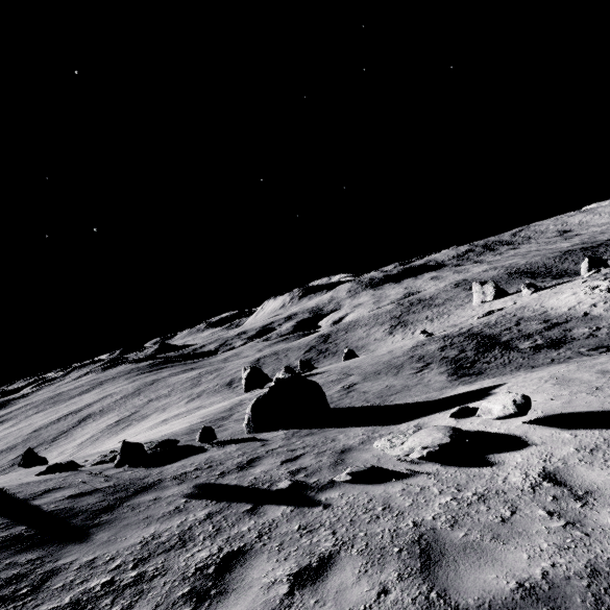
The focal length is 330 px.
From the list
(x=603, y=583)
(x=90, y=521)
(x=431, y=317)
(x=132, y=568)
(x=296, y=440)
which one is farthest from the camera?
(x=431, y=317)

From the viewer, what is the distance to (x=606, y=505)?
347 cm

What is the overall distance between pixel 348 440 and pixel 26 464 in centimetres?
993

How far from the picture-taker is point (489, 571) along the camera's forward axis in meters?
2.84

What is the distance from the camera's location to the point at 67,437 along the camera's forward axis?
69.5 metres

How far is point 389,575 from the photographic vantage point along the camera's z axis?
9.90 feet

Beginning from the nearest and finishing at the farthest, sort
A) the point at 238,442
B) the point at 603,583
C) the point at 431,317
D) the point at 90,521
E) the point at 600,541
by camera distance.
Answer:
1. the point at 603,583
2. the point at 600,541
3. the point at 90,521
4. the point at 238,442
5. the point at 431,317

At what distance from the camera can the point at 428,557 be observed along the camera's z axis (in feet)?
10.4

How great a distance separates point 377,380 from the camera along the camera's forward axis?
18707 millimetres

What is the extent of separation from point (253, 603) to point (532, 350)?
19216 millimetres

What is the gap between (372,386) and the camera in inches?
674

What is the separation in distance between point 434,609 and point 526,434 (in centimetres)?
441

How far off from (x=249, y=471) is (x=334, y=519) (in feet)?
10.2

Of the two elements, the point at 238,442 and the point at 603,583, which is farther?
the point at 238,442

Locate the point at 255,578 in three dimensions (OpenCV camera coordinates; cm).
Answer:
(-49, 274, 331)

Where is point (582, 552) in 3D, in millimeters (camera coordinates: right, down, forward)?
(2469, 2210, 2887)

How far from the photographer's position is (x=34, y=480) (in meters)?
8.32

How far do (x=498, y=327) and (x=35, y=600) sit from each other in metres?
29.6

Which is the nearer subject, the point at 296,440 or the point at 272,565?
the point at 272,565

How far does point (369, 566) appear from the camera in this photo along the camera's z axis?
3.19 meters

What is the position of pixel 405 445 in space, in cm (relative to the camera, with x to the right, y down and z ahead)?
(197, 280, 648)

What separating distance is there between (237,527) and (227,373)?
7610 centimetres

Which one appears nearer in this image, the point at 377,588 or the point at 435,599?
the point at 435,599
